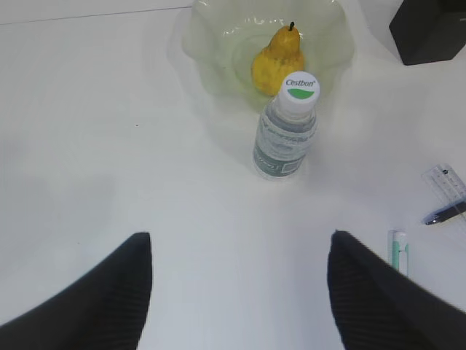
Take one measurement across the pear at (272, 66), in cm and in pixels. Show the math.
Real span ≈ 7.7 cm
Opposite edges: (253, 84), (300, 41)
Span in the image = √((300 - 253)² + (84 - 41)²) = 64 px
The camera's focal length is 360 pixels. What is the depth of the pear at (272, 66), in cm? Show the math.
Depth = focal length · real span / span in the image = 360 · 7.7 / 64 = 43.3 cm
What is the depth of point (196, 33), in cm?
47.5
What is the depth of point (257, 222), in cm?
43.0
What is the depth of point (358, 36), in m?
0.525
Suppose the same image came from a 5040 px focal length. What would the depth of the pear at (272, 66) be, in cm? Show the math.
Depth = focal length · real span / span in the image = 5040 · 7.7 / 64 = 606.4 cm
